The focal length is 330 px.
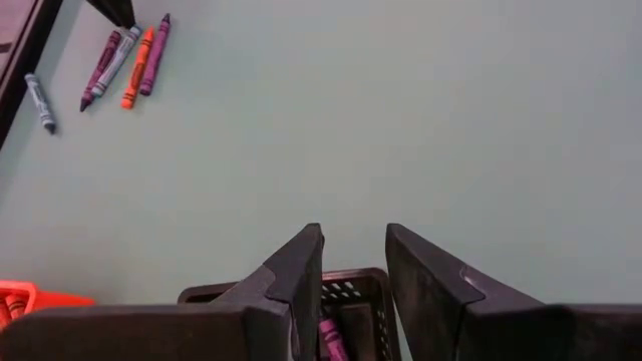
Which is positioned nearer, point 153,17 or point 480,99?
point 480,99

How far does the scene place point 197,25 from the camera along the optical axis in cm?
30.9

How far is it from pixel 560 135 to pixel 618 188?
0.04m

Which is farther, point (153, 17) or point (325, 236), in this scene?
point (153, 17)

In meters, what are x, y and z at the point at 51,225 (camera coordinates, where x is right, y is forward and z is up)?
(-0.230, 0.272, -0.035)

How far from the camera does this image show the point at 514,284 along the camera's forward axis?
0.18m

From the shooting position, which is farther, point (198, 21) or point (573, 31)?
point (198, 21)

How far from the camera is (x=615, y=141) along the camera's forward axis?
19.8 cm

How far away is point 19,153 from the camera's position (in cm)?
31.0

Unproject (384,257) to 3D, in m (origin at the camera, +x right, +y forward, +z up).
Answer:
(0.038, 0.205, -0.046)

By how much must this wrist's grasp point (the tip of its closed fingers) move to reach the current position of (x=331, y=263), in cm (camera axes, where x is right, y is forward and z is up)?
(-0.5, 10.1, -3.2)

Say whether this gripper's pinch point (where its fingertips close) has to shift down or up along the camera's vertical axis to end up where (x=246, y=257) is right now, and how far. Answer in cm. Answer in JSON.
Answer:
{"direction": "down", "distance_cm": 3.2}

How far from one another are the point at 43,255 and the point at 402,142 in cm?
29.8

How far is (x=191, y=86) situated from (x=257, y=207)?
0.14 meters

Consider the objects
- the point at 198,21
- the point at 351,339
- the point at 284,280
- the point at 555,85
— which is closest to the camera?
the point at 284,280

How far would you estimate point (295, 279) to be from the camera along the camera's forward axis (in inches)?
2.69

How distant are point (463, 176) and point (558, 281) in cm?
7.8

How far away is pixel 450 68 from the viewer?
23.7 cm

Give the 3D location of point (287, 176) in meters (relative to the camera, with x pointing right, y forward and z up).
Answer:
(-0.027, 0.239, 0.005)

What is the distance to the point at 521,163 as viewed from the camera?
206mm

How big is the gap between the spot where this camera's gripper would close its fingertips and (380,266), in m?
0.10

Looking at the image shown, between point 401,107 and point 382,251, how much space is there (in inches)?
4.12

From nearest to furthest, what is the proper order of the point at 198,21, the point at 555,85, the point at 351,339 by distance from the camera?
the point at 351,339 < the point at 555,85 < the point at 198,21

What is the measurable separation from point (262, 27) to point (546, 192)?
0.26 m

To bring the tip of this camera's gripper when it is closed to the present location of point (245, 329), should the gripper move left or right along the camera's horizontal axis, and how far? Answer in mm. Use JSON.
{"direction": "left", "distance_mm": 19}

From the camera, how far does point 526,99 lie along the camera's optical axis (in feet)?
0.72

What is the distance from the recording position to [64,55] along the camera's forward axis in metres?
0.34
